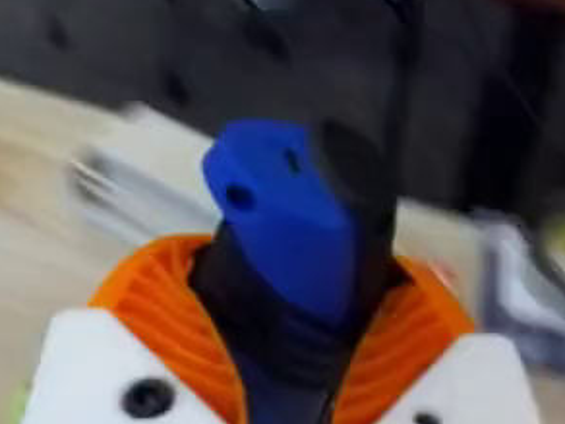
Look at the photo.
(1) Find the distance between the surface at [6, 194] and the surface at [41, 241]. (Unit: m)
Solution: 0.08
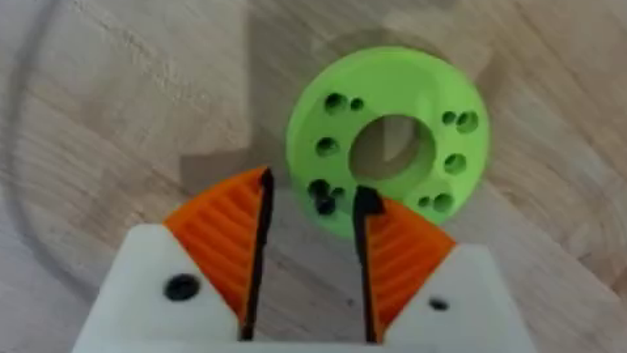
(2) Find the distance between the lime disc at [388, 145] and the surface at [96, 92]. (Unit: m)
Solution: 0.13
